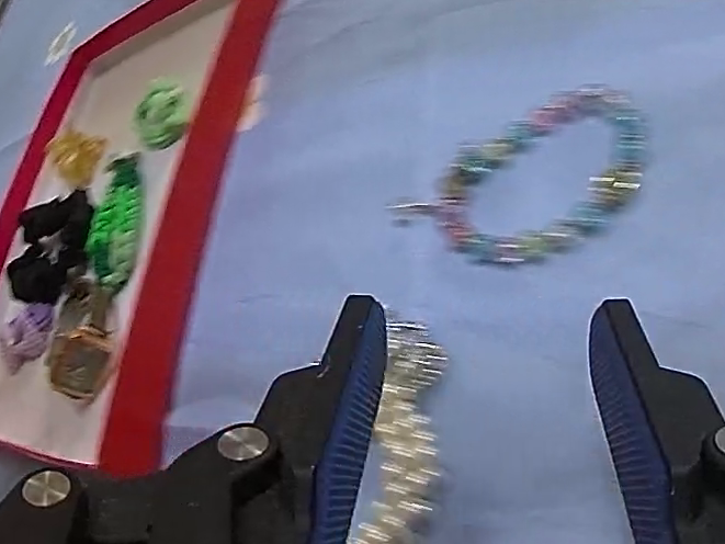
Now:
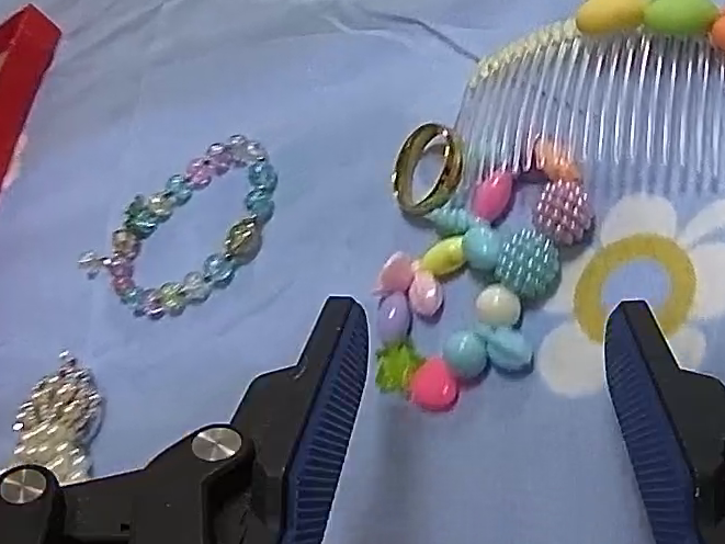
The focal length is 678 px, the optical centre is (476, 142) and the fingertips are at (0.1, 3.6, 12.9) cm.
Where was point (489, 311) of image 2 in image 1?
out of view
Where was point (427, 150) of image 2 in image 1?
out of view
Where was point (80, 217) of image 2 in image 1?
[373, 162]
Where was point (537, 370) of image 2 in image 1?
out of view
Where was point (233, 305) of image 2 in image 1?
[613, 254]
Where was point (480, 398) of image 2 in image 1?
out of view
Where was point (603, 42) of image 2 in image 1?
out of view
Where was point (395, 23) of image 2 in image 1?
out of view
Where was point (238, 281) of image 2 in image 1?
[617, 230]
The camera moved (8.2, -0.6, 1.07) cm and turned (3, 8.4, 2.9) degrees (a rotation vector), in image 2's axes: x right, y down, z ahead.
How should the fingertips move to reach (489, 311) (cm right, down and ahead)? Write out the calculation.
Match in image 1: out of view, so can't triangulate
Depth ~ 14.0 cm
Right of the camera = (x - centre x) * depth / focal length = (489 - 476) * 14.0 / 678 = 0.3 cm
Down from the camera = (y - centre y) * depth / focal length = (311 - 142) * 14.0 / 678 = 3.5 cm
Offset = (right, down, depth) - fingertips = (0.3, 3.5, 14.0) - (0.1, 3.6, 12.9) = (0.2, -0.1, 1.1) cm
Between the fingers? maybe
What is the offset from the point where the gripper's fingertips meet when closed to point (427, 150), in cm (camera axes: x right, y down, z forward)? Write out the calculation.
Match in image 1: out of view, so can't triangulate
Depth ~ 18.0 cm
Right of the camera = (x - centre x) * depth / focal length = (427 - 476) * 18.0 / 678 = -1.3 cm
Down from the camera = (y - centre y) * depth / focal length = (150 - 142) * 18.0 / 678 = 0.2 cm
Offset = (right, down, depth) - fingertips = (-1.3, 0.2, 18.0) - (0.1, 3.6, 12.9) = (-1.4, -3.4, 5.1) cm
Between the fingers? no
